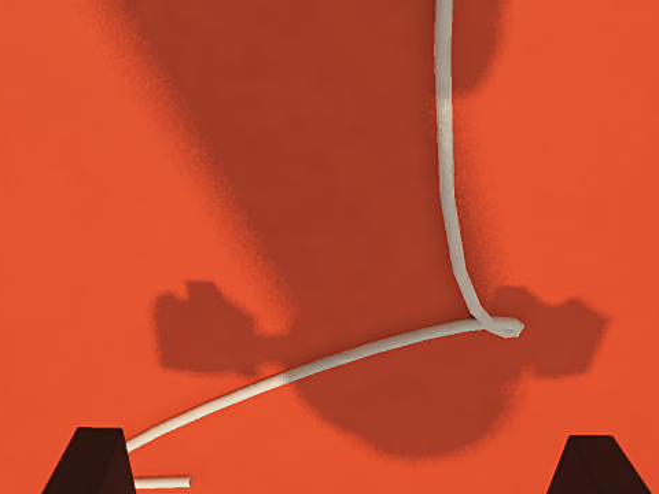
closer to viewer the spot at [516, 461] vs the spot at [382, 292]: the spot at [382, 292]
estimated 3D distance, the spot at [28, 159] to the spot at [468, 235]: 137 millimeters
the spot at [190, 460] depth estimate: 225 millimeters
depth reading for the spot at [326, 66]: 145 millimeters
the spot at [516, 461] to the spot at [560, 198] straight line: 127 millimeters
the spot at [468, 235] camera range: 174 millimeters
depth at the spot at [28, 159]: 154 millimeters
